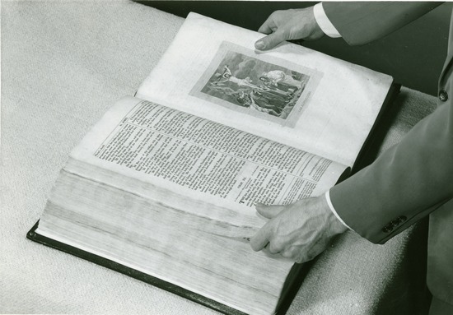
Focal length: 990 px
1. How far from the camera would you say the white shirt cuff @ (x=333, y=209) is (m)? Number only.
1.60
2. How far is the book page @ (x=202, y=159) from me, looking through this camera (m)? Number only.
1.66
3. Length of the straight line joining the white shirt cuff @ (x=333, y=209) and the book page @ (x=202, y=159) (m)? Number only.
0.24
